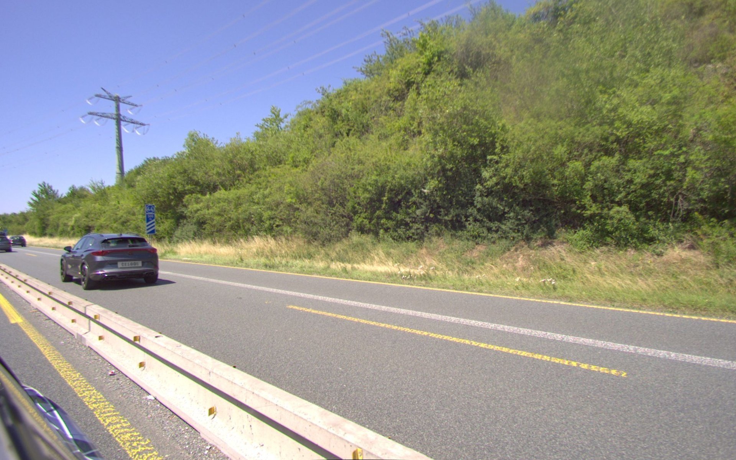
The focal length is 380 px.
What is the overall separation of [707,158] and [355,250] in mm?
11349

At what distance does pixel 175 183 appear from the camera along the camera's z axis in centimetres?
2869

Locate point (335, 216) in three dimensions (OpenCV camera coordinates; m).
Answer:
(-1.27, -0.59, 18.05)

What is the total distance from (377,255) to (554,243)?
6344 millimetres

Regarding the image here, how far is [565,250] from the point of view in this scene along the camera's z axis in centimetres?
1109

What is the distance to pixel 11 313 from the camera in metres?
7.44

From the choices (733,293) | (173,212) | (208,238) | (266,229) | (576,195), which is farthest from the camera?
(173,212)

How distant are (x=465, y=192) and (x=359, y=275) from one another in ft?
14.9

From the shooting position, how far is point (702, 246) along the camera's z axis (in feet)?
30.6

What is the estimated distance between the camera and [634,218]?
1015cm

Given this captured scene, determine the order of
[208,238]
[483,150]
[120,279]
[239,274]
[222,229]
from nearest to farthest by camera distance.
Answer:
1. [120,279]
2. [483,150]
3. [239,274]
4. [222,229]
5. [208,238]

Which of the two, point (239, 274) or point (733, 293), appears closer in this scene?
point (733, 293)

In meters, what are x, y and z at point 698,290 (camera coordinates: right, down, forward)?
(6.71, 1.20, 7.63)

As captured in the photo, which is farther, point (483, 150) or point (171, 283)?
point (483, 150)

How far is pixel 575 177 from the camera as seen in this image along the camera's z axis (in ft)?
37.2

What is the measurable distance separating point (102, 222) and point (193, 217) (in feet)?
76.1

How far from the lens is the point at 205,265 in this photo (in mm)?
18678

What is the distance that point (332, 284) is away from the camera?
1077 cm

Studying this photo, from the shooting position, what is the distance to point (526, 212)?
12.1 m

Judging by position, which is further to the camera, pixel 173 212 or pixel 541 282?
pixel 173 212

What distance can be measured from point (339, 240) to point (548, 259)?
9.23 meters

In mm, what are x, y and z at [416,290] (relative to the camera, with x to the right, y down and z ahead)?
(1360, 1489, 9514)

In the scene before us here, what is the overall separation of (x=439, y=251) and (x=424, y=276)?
2752mm
